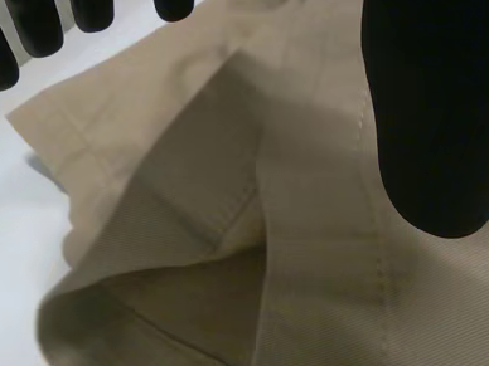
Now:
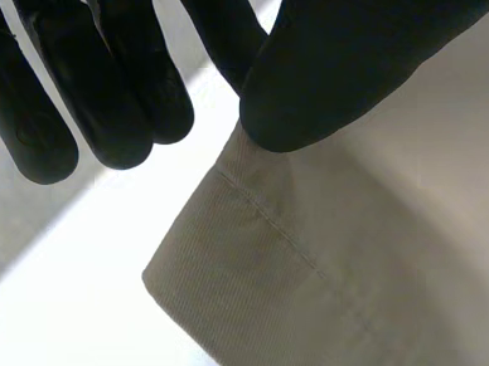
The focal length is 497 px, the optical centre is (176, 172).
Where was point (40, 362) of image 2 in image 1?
out of view
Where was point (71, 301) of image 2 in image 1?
out of view
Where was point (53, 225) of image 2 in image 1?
out of view
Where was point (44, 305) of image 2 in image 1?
out of view
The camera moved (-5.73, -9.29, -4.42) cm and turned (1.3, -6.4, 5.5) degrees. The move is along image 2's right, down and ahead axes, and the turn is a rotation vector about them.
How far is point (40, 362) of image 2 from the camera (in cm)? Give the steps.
Same point in image 1: out of view, so can't triangulate
Depth by eye ≈ 47.3 cm
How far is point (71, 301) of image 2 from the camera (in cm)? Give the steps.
Same point in image 1: out of view, so can't triangulate
Depth by eye ≈ 52.1 cm
